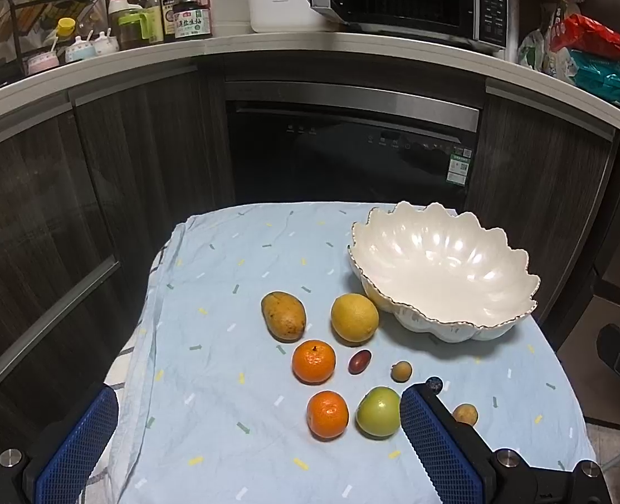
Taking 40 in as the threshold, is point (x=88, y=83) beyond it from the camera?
No.
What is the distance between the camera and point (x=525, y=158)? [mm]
606
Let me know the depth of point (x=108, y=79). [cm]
48.5
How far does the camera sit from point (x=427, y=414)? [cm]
8.8
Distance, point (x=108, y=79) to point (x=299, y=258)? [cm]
47.3
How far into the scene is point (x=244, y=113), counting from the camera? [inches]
30.8
